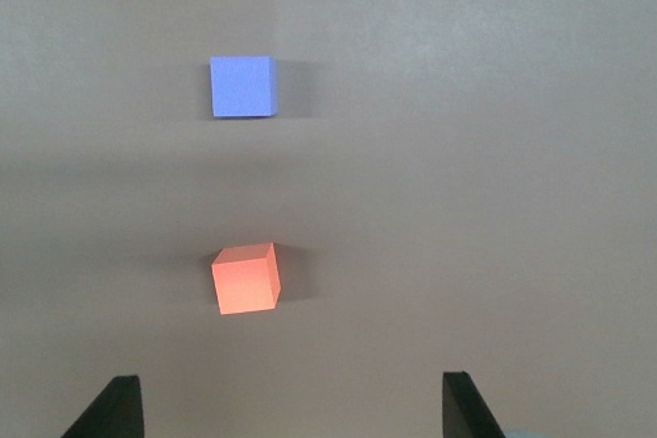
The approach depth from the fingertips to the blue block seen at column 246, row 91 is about 374 millimeters.
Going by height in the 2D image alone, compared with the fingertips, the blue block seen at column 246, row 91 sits higher.
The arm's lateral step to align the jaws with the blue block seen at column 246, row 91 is 68 millimeters to the left.
